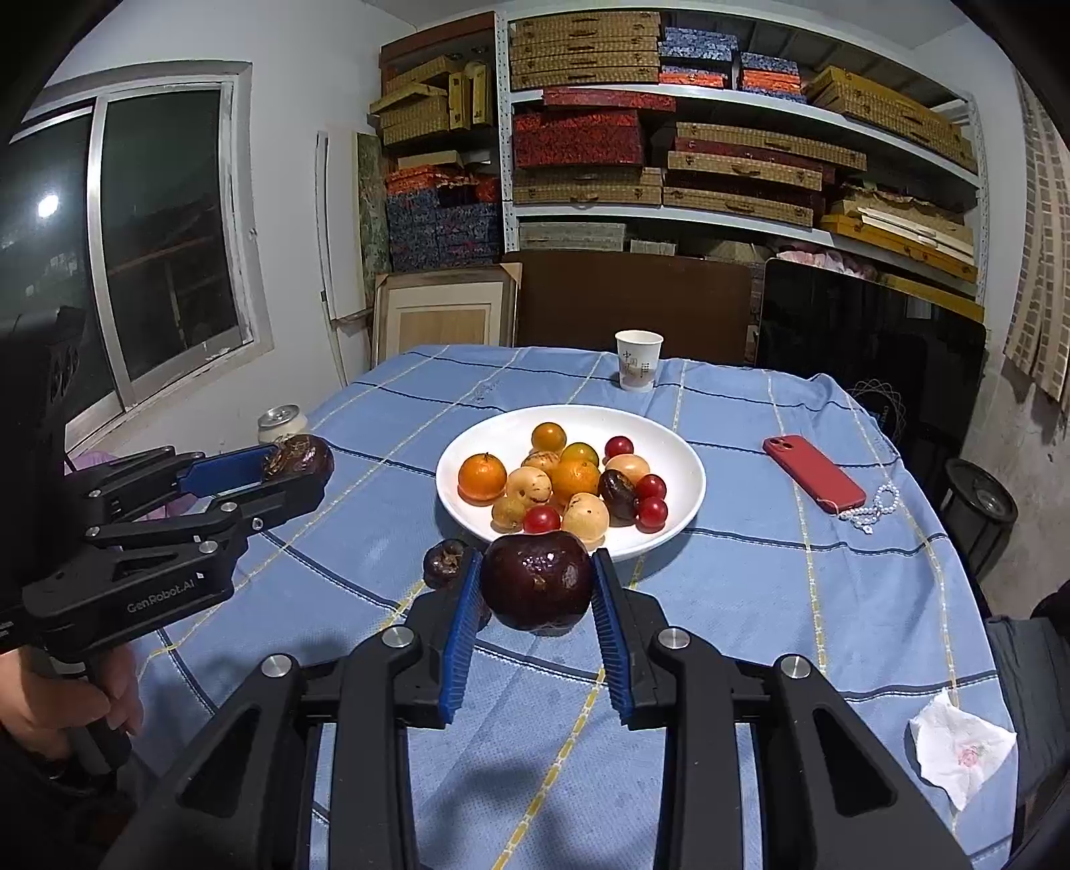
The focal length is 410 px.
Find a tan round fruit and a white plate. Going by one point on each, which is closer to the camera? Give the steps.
Tan round fruit: pixel (529, 484), depth ≈ 35.6 cm
White plate: pixel (503, 436), depth ≈ 46.9 cm
Depths: 35.6 < 46.9
Closer to the camera: tan round fruit
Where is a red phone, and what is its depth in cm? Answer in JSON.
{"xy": [826, 484], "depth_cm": 38.4}
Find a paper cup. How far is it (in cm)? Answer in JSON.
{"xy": [636, 345], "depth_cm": 57.1}
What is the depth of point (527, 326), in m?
1.470
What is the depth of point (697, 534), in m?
0.350
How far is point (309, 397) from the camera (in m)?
1.451
